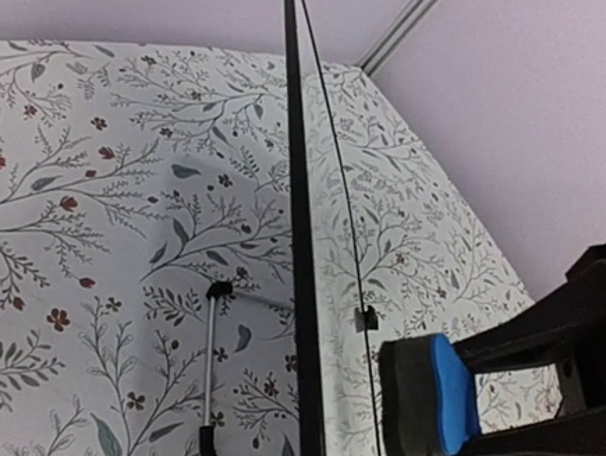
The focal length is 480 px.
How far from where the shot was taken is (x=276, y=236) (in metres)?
0.481

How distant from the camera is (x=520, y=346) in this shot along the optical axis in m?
0.148

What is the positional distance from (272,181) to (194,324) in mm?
213

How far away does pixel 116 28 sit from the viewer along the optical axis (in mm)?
522

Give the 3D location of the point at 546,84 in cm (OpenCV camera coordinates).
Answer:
(42.6, -25.3, 73.3)

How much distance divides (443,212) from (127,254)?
52.3 cm

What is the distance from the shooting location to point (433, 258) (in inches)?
25.12

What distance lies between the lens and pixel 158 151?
455mm

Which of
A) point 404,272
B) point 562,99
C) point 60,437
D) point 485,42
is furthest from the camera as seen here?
point 485,42

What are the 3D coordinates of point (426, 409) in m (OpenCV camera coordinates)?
(0.035, 0.051, 0.125)

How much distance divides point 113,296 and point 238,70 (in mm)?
406

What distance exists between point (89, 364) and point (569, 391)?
290mm

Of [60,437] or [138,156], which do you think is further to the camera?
[138,156]

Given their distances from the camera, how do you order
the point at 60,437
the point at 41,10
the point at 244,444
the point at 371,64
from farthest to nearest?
the point at 371,64, the point at 41,10, the point at 244,444, the point at 60,437

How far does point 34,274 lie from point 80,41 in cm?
33.2

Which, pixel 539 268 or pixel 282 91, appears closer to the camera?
pixel 282 91

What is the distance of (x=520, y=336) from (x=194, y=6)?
0.576 metres

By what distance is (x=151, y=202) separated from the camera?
41.2 centimetres

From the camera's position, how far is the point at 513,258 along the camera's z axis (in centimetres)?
82.8

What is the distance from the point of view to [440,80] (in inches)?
34.09

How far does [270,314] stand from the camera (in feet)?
1.368

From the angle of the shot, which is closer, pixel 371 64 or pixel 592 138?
pixel 592 138

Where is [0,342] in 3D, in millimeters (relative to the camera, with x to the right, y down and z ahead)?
(-200, 74, 265)
